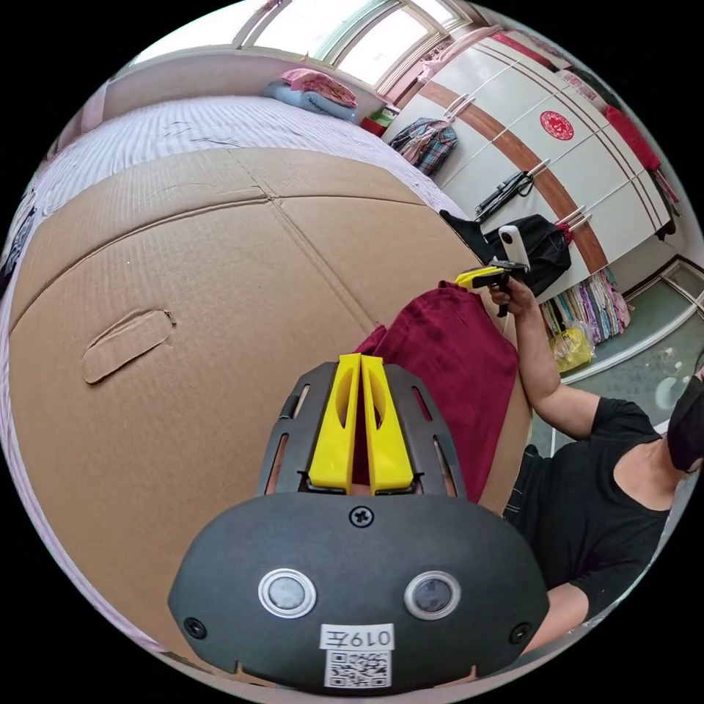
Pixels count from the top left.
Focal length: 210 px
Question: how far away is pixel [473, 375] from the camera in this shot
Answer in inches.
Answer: 21.7 inches

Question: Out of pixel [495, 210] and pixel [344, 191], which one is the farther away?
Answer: Pixel [495, 210]

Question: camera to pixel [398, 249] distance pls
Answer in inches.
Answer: 25.8 inches

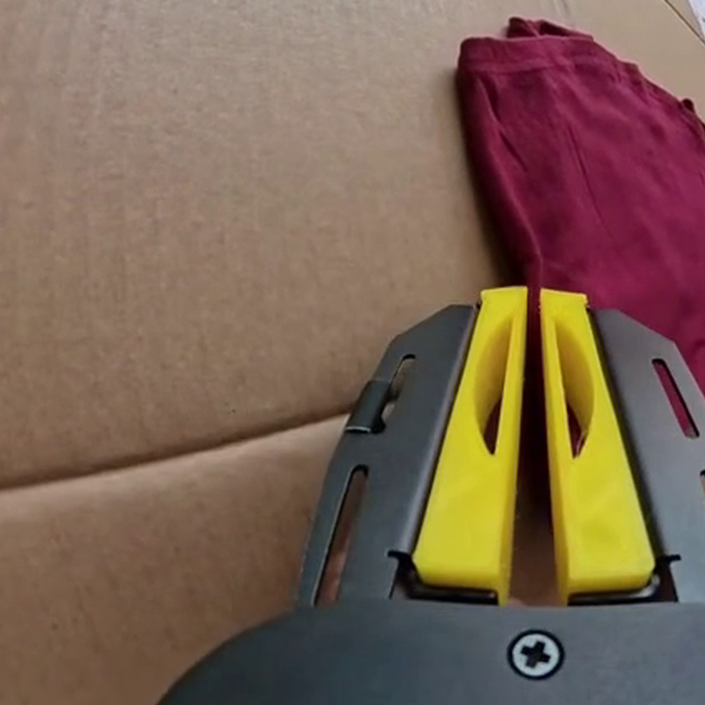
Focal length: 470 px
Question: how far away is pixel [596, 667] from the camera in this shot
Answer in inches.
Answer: 3.2 inches

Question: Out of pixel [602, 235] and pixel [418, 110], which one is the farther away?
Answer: Pixel [602, 235]

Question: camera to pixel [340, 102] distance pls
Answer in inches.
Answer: 11.3 inches

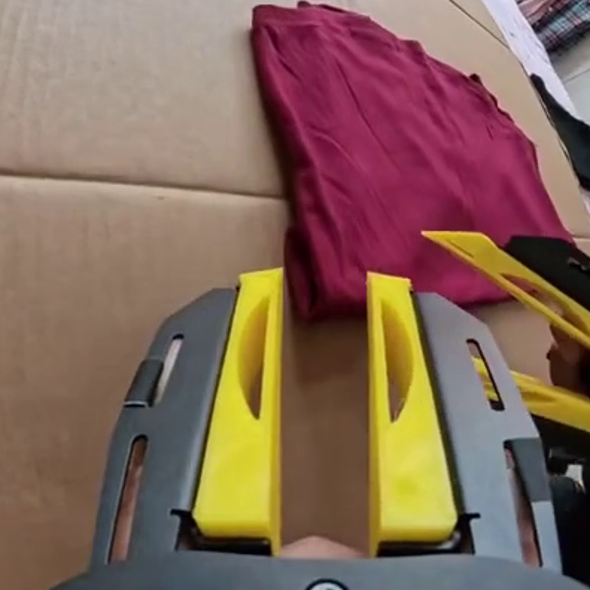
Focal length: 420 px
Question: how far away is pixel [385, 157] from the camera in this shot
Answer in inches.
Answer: 22.4 inches

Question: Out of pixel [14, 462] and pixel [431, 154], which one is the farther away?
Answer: Pixel [431, 154]

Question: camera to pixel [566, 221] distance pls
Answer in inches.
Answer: 42.2 inches

